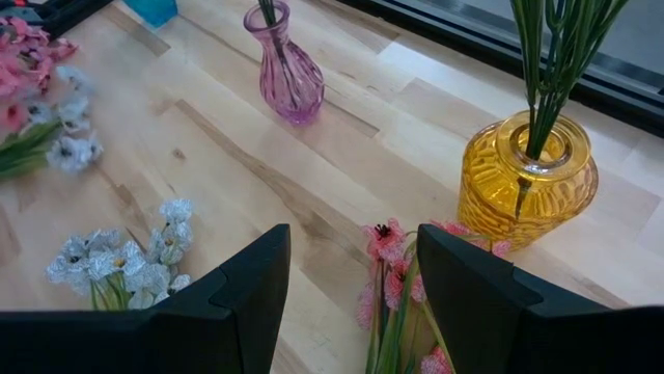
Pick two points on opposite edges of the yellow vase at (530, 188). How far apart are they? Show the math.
Physical span ≈ 6.8 cm
Endpoints: (491, 125), (554, 228)
Span in the image = √((554 - 491)² + (228 - 125)²) = 121 px
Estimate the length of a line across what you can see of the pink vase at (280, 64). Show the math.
Physical span ≈ 4.4 cm
Endpoints: (260, 75), (305, 53)
Span in the image = √((305 - 260)² + (75 - 53)²) = 50 px
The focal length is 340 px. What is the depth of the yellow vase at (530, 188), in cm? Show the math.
Distance from the camera = focal length · physical span / span in the image = 340 · 6.8 / 121 = 19.1 cm
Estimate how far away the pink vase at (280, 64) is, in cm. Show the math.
Distance from the camera = focal length · physical span / span in the image = 340 · 4.4 / 50 = 29.9 cm
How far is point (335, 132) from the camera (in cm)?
33.0
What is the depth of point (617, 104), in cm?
27.6
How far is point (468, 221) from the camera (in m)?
0.232
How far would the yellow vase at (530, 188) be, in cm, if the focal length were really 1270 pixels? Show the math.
Distance from the camera = focal length · physical span / span in the image = 1270 · 6.8 / 121 = 71.4 cm
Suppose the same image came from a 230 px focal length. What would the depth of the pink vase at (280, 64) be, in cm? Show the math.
Distance from the camera = focal length · physical span / span in the image = 230 · 4.4 / 50 = 20.2 cm
